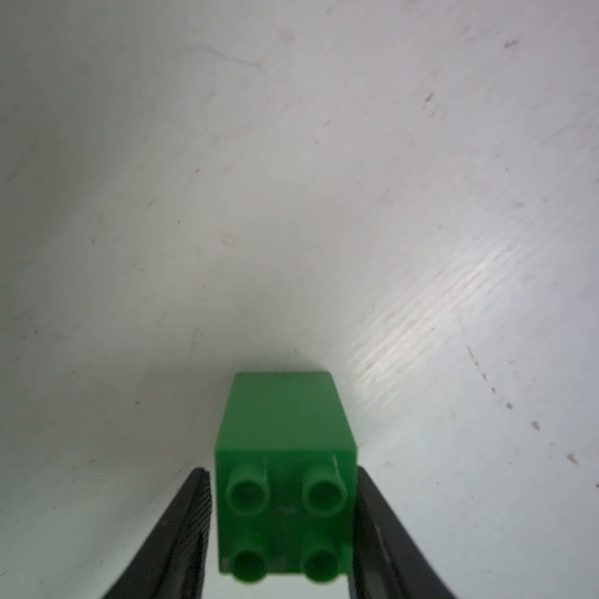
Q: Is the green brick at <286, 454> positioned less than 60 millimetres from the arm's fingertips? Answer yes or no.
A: Yes.
